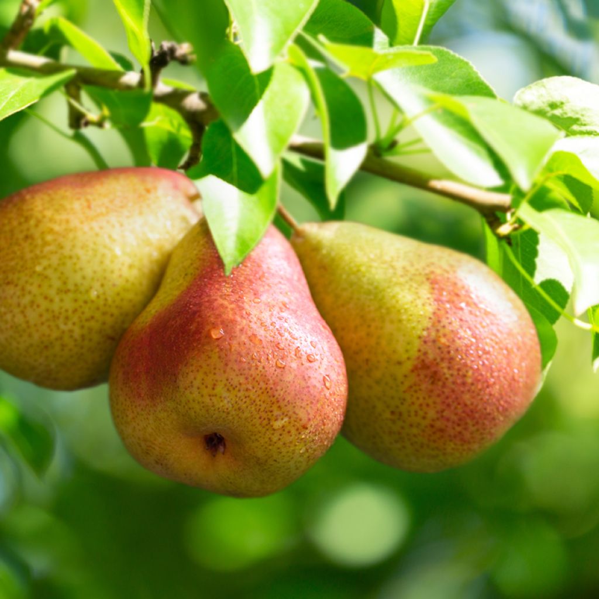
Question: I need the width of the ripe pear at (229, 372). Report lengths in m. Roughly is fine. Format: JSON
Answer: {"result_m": 0.07}

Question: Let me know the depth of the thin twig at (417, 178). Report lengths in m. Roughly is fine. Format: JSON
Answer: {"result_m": 0.45}

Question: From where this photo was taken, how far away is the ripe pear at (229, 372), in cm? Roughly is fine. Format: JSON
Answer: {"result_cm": 38}

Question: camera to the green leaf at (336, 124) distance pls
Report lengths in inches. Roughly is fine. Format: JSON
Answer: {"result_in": 14}

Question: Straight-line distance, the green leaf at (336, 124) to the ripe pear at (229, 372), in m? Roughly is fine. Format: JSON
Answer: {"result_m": 0.08}

